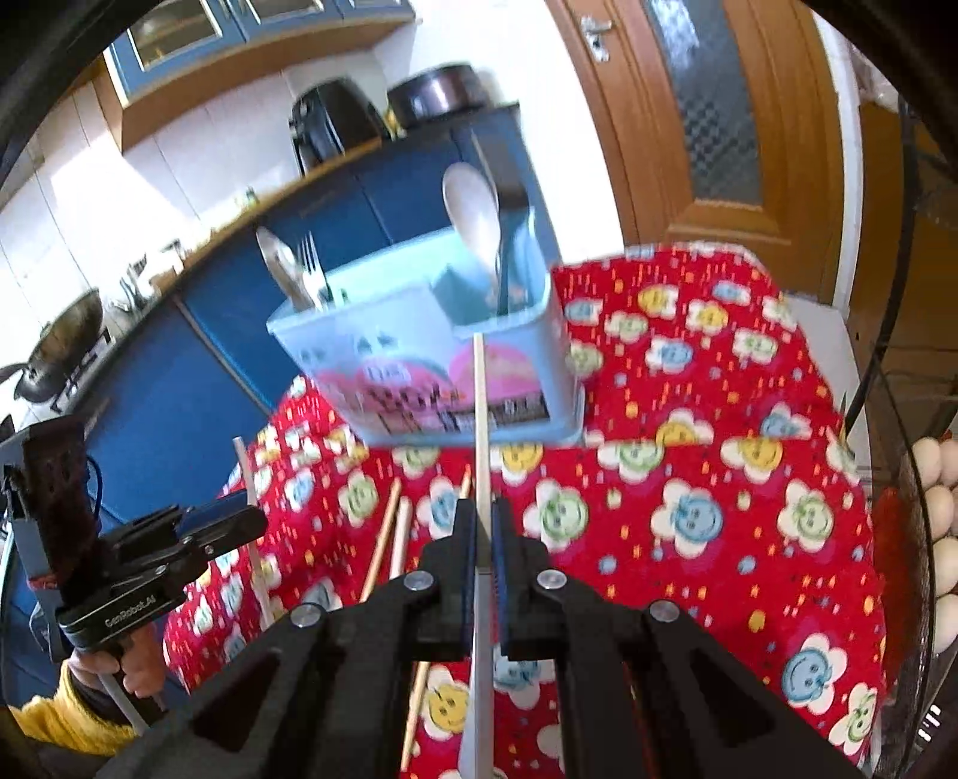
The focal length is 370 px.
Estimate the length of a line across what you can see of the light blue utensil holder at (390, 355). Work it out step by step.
Actual size ≈ 14.5 cm
Opposite edges: (395, 245), (448, 446)
Apparent size = √((448 − 395)² + (446 − 245)²) = 208 px
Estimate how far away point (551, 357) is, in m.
0.197
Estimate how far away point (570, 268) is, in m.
0.366
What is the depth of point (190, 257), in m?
0.430
